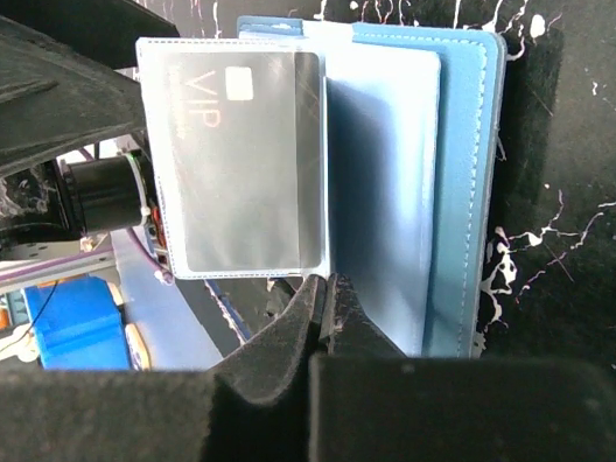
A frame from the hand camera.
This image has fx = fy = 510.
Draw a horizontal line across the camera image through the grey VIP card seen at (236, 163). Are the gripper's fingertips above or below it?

below

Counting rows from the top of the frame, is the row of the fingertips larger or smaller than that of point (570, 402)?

smaller

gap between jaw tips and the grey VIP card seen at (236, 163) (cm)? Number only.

4.4

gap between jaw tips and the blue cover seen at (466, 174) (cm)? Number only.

5.2

